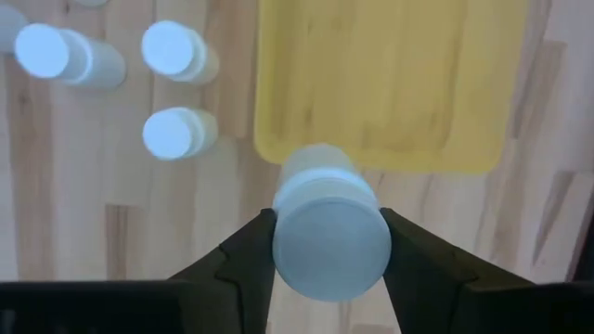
What's the range from the camera to the surface at 147,161? Answer in a sentence. -> From the lens, the surface at 147,161 is about 288 millimetres away.
Which is the closer of the two, the surface at 497,317 or the surface at 22,190? Answer in a sentence. -> In the depth comparison of the surface at 497,317 and the surface at 22,190, the closer one is the surface at 497,317.
does the camera sit more than 160 millimetres from the surface at 357,118
Yes or no? -> Yes
Tell me the distance from the viewpoint to the surface at 556,263. Answer in a sentence. -> The depth at the surface at 556,263 is 314 millimetres.
What's the depth to the surface at 373,42? Answer in a sentence. -> The surface at 373,42 has a depth from the camera of 272 millimetres.
distance the surface at 371,78 and the surface at 22,190
Answer in a sentence. -> In the real scene, the surface at 371,78 and the surface at 22,190 are separated by 352 millimetres, point to point.
Estimate depth: the surface at 371,78. Answer in a sentence. -> In camera coordinates, the surface at 371,78 has a depth of 277 millimetres.
